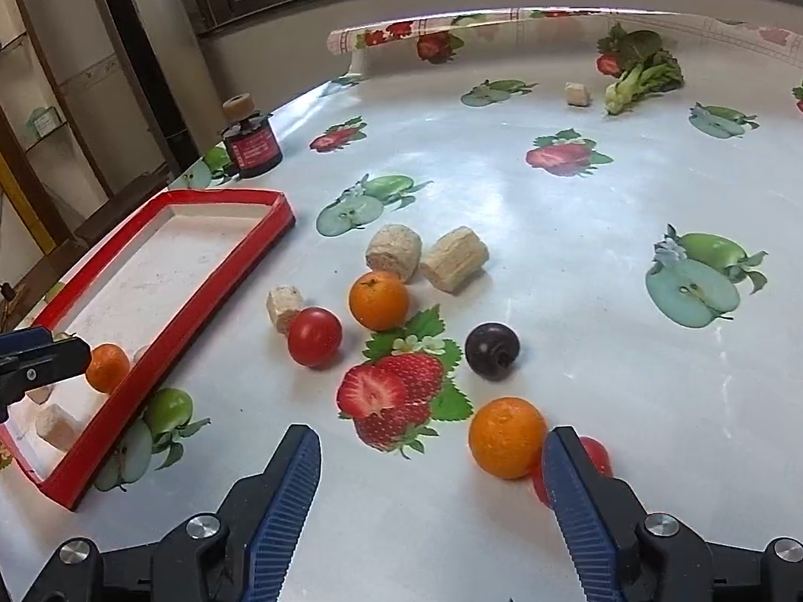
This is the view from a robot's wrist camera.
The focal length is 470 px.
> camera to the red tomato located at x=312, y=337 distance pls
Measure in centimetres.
25.2
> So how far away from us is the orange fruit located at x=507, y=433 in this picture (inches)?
7.2
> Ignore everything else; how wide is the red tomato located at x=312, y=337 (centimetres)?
3.0
